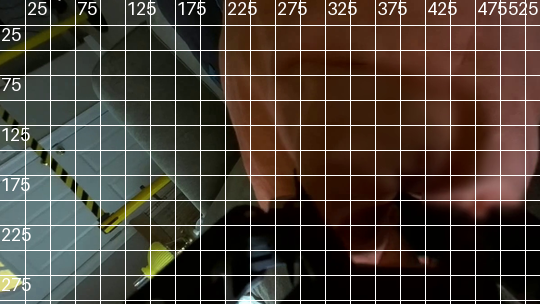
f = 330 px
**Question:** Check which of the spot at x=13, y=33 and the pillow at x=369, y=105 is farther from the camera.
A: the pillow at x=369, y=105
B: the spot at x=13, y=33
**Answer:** B

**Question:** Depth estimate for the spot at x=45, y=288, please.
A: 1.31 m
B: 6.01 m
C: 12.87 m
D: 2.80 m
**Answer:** D

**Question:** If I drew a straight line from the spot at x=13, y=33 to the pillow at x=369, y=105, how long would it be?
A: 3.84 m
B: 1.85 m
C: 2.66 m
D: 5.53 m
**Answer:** A

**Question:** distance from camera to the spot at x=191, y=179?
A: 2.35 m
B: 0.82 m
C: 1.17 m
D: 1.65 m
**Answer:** C

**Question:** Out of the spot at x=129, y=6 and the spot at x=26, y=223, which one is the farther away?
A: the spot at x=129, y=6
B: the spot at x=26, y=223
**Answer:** B

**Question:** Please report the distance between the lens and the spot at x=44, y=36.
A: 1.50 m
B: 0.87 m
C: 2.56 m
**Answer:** C

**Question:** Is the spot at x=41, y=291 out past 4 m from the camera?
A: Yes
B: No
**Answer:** B

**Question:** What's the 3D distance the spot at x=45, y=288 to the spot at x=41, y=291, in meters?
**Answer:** 0.04 m

